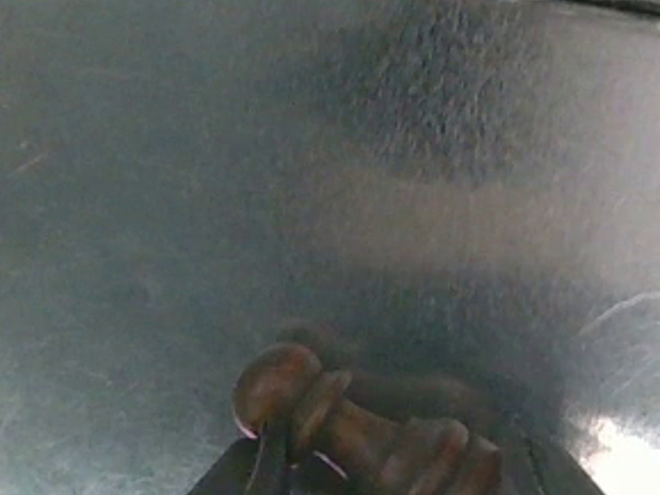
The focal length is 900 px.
The point at (229, 28) appears at a camera distance of 99 millimeters.
The camera's distance to the point at (469, 190) comes out to 99 millimeters.
The range from the camera to the point at (69, 352) is 107 millimeters.
